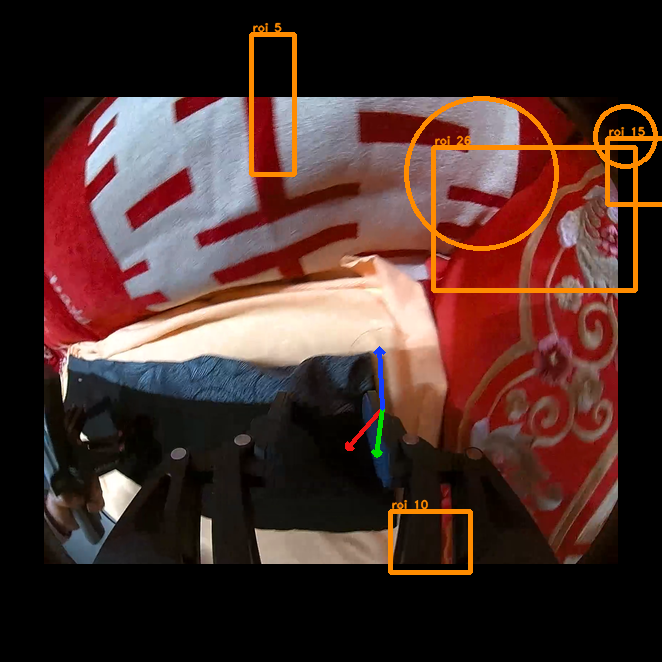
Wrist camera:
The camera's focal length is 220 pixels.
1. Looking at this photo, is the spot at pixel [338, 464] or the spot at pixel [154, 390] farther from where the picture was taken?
the spot at pixel [154, 390]
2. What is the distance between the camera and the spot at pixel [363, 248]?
14.4 centimeters
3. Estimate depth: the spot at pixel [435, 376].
14.3 centimeters
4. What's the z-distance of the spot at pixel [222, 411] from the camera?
16.3 centimeters
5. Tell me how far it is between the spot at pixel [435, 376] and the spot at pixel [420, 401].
2.2 centimeters
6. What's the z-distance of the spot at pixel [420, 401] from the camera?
14.2 centimeters
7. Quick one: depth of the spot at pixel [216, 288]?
16.0 centimeters
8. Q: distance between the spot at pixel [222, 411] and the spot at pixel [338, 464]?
10.2 centimeters
